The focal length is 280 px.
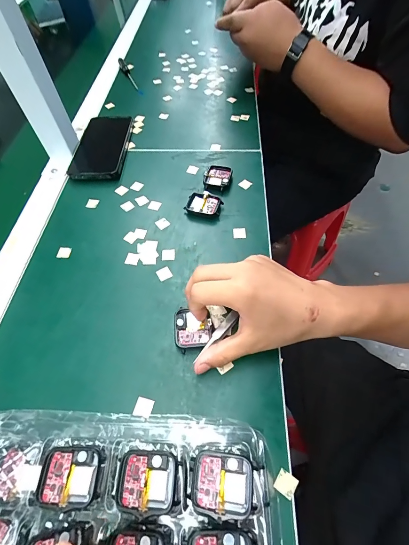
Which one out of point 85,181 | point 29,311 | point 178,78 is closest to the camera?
point 29,311

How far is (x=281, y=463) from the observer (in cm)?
23.4

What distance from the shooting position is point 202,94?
0.555 m

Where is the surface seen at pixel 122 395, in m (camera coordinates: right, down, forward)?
(-0.076, 0.115, 0.265)

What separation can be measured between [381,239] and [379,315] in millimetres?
1259

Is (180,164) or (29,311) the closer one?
(29,311)

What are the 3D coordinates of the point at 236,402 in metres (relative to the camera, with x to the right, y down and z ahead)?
(0.029, 0.120, 0.260)

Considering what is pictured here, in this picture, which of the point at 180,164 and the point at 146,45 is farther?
the point at 146,45

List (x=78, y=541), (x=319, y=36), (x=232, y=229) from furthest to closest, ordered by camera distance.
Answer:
(x=319, y=36) > (x=232, y=229) > (x=78, y=541)

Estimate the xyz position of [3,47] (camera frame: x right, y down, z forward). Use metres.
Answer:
(-0.234, -0.263, 0.330)

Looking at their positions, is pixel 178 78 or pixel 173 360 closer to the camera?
pixel 173 360

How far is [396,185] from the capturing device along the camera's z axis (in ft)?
4.648

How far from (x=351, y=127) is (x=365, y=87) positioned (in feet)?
0.205

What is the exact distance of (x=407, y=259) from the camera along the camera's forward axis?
1.360 meters

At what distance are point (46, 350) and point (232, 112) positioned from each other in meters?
0.491

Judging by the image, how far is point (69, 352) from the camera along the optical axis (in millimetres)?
288

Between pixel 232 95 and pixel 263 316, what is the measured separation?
0.489 m

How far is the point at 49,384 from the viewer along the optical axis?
270mm

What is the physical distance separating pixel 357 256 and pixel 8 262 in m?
1.386

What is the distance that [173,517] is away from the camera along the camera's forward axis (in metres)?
0.196

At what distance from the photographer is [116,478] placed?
0.690ft

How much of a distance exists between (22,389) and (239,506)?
215 mm

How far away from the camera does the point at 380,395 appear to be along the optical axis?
1.347 ft
